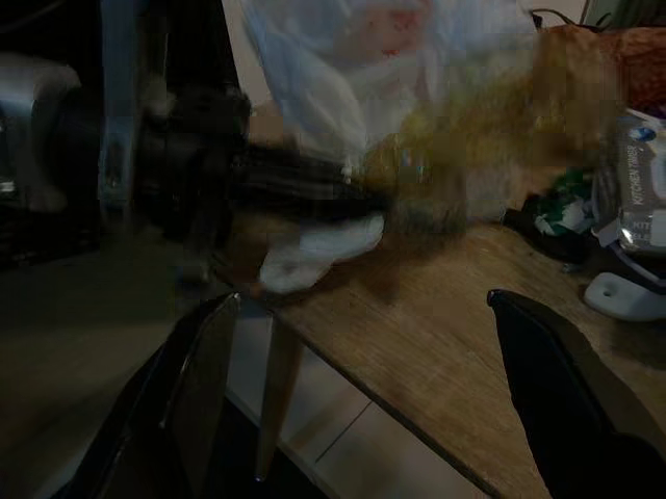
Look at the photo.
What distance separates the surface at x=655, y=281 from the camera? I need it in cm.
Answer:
22.5
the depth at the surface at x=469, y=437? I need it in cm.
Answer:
18.9
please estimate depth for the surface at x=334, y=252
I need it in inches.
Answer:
7.3
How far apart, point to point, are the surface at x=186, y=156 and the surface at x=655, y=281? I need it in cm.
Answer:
24.3
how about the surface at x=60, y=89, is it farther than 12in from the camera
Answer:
no
